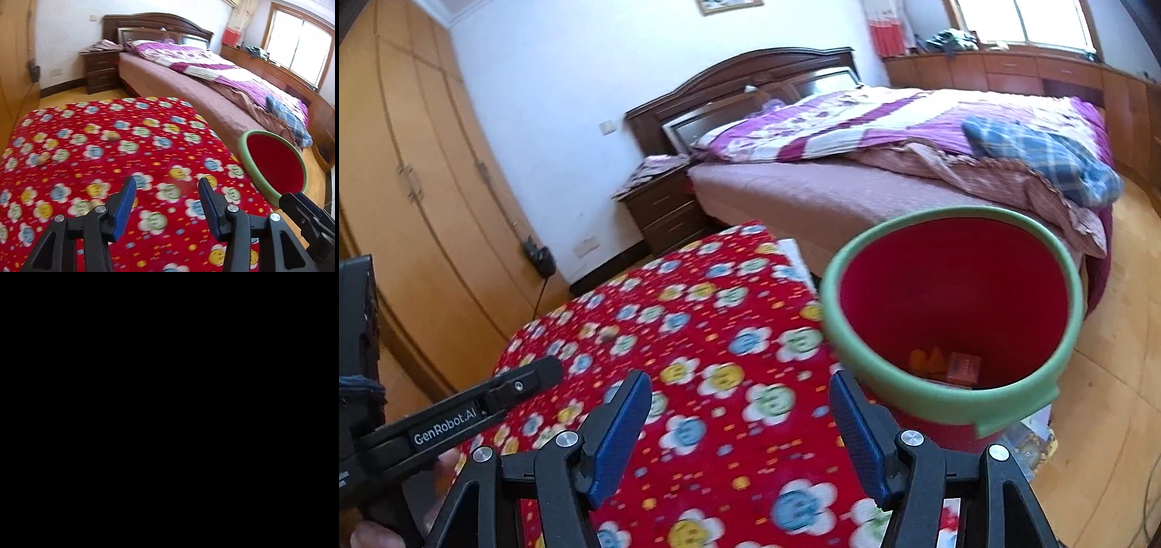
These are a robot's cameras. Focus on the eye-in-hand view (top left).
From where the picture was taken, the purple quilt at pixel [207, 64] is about 145.3 centimeters away.
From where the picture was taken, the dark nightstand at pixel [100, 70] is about 149.3 centimeters away.
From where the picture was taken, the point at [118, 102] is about 42.4 centimeters away.
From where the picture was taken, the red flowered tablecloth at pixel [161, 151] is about 29.9 centimeters away.
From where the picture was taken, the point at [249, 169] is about 26.9 centimeters away.
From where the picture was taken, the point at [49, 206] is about 16.2 centimeters away.
